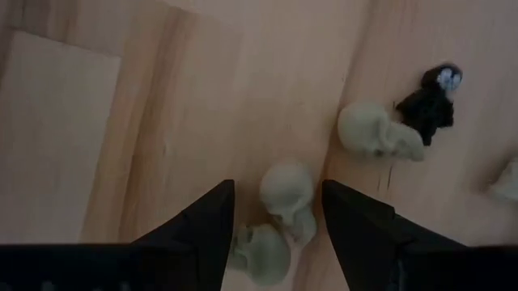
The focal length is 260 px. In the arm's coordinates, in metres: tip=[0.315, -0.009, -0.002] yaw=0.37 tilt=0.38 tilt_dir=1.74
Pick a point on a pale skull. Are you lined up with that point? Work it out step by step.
Pale skull: at (288, 192)
Going straight down, the gripper lands at: (285, 193)
Error right in the picture: about 0.000 m
Error up in the picture: about 0.002 m
Picture right, in the arm's axes = (cos(yaw), sin(yaw)) = (cos(0.37), sin(0.37)) = (0.932, 0.362)
Picture up, in the arm's axes = (-sin(yaw), cos(yaw)) = (-0.362, 0.932)
Move = error right * picture right + error up * picture up = 0.000 * (0.932, 0.362) + 0.002 * (-0.362, 0.932) = (-0.001, 0.002) m
New position = tip + move = (0.315, -0.009) + (-0.001, 0.002) = (0.314, -0.007) m
Distance to move = sqrt((-0.001)^2 + 0.002^2) = 0.002 m
Lined up (within 0.02 m)? 0.002 < 0.02, so yes
